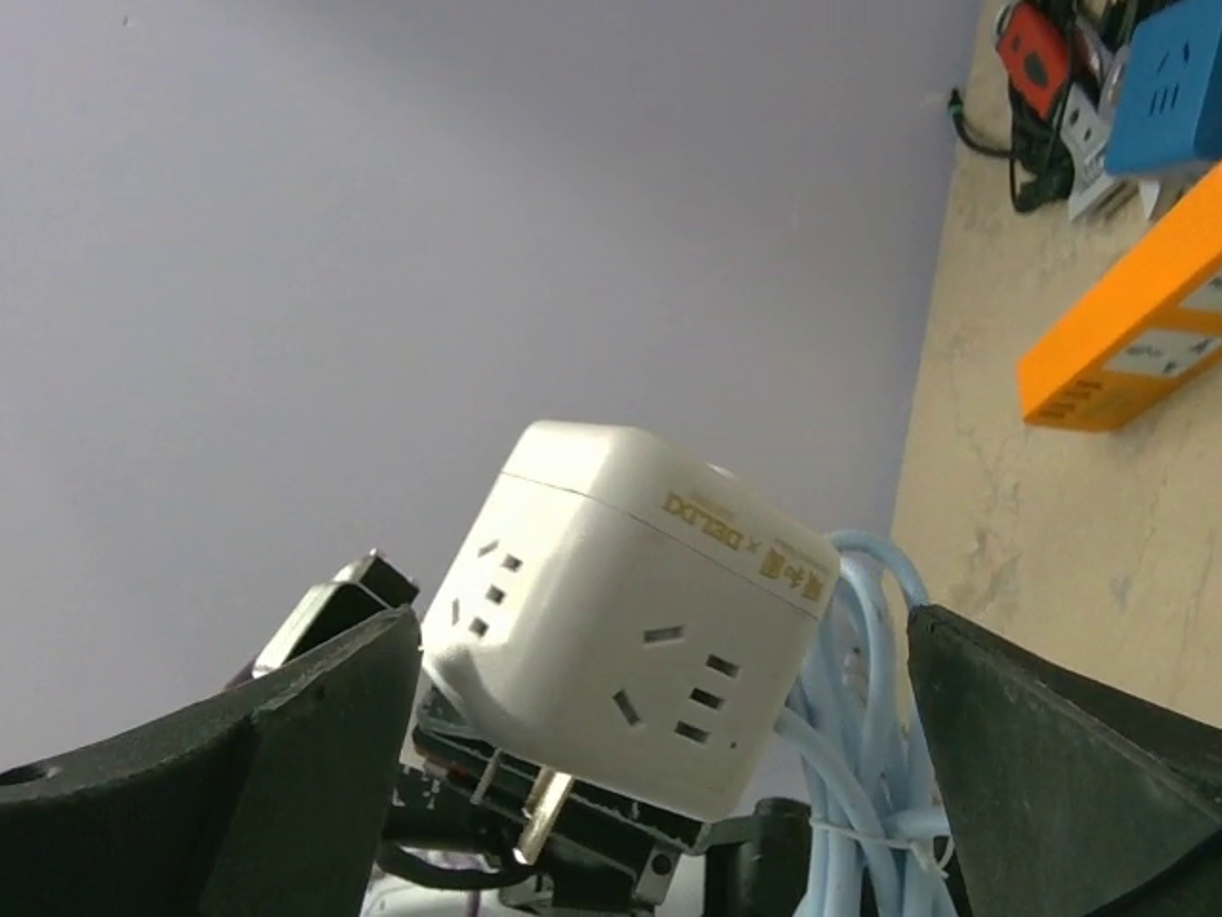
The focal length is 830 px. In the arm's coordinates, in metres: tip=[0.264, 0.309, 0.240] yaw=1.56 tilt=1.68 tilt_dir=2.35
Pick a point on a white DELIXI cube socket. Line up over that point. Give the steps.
White DELIXI cube socket: at (629, 602)
Where the gripper would land: right of the image
Error right in the image ≈ 0.003 m
Error up in the image ≈ -0.008 m
Image right, in the arm's axes = (cos(yaw), sin(yaw)) = (cos(1.56), sin(1.56)) = (0.011, 1.000)
Image up, in the arm's axes = (-sin(yaw), cos(yaw)) = (-1.000, 0.011)
Move = error right × image right + error up × image up = 0.003 × (0.011, 1.000) + (-0.008) × (-1.000, 0.011) = (0.008, 0.003) m
New position = tip + move = (0.264, 0.309) + (0.008, 0.003) = (0.272, 0.312) m
Distance to move = √(0.008² + 0.003²) = 0.009 m
Lined up already (within 0.02 m)? 0.009 < 0.02, so yes
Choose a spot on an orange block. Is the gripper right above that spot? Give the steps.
Orange block: at (1203, 285)
Where the gripper would land: right of the image
Error right in the image ≈ 0.117 m (measured in the arm's xy plane; from this camera angle, the point appears left of the landing spot)
Error up in the image ≈ 0.143 m
Image right, in the arm's axes = (cos(yaw), sin(yaw)) = (cos(1.56), sin(1.56)) = (0.011, 1.000)
Image up, in the arm's axes = (-sin(yaw), cos(yaw)) = (-1.000, 0.011)
Move = error right × image right + error up × image up = 0.117 × (0.011, 1.000) + 0.143 × (-1.000, 0.011) = (-0.142, 0.119) m
New position = tip + move = (0.264, 0.309) + (-0.142, 0.119) = (0.122, 0.428) m
Distance to move = √((-0.142)² + 0.119²) = 0.185 m
Lined up (within 0.02 m)? 0.185 ≥ 0.02, so no
